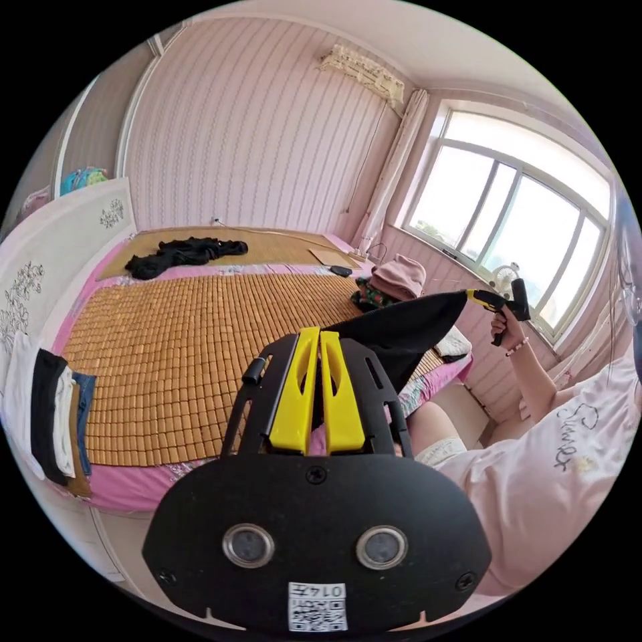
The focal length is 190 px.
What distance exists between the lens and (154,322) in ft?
2.064

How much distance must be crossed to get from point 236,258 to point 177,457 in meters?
1.258

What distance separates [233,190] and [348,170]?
145.6 cm

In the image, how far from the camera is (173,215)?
4.461 ft

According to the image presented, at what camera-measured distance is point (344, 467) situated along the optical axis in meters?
0.049

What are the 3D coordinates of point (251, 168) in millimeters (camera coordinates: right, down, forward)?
(-739, -1637, 1451)

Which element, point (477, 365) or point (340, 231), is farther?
point (340, 231)

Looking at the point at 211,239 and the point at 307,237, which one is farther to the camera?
the point at 307,237

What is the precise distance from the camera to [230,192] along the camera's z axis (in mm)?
1520

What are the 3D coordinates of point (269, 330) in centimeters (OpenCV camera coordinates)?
(-23.8, 1.5, 82.0)

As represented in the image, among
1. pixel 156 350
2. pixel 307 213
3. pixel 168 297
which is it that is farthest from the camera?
pixel 307 213

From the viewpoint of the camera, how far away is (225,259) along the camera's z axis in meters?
1.184

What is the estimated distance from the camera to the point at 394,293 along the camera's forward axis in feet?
3.290

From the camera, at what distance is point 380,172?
207.1 centimetres

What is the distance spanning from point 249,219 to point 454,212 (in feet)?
8.162

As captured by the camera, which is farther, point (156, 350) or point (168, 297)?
point (168, 297)

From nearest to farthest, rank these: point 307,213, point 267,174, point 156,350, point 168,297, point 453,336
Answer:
1. point 156,350
2. point 168,297
3. point 453,336
4. point 267,174
5. point 307,213

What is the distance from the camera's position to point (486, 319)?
157.4 centimetres

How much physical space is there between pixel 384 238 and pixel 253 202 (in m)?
1.841

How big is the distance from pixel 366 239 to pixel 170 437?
9.208 feet

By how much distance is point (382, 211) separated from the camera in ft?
7.451

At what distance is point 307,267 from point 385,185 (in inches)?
71.92

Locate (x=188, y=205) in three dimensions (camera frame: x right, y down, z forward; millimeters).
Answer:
(-1376, -1245, 1389)
